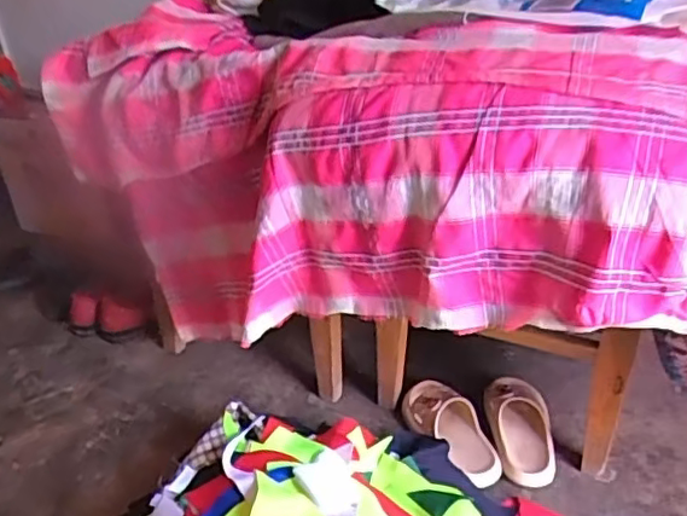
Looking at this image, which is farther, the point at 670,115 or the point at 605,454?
the point at 605,454

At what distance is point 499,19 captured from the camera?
0.87m

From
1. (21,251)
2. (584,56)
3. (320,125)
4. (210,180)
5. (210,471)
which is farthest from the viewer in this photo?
(21,251)

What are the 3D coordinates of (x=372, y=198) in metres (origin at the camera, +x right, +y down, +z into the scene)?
(0.035, -0.072, 0.851)

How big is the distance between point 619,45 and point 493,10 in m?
0.17

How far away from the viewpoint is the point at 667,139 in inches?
28.18

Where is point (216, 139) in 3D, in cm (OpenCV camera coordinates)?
(-18.6, -17.3, 102.9)

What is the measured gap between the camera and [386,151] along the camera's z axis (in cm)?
83.4

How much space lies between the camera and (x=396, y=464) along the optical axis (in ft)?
3.27

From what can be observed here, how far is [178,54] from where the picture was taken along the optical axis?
105.5 centimetres

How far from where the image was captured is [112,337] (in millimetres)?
1373

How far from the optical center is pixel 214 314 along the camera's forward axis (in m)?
1.21

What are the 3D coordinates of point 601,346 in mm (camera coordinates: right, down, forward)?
(350, 120, 943)

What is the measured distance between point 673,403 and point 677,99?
63.3 cm

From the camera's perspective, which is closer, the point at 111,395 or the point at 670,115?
the point at 670,115

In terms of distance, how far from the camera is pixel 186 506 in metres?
0.92

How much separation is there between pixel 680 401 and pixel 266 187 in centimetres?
78.2

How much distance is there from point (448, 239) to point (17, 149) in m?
1.22

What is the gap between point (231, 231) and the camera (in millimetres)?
1109

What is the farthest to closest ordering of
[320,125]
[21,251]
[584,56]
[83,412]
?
[21,251], [83,412], [320,125], [584,56]

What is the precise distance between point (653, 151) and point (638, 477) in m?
0.57

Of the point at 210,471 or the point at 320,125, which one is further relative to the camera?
the point at 210,471

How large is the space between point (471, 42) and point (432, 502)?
0.60 metres
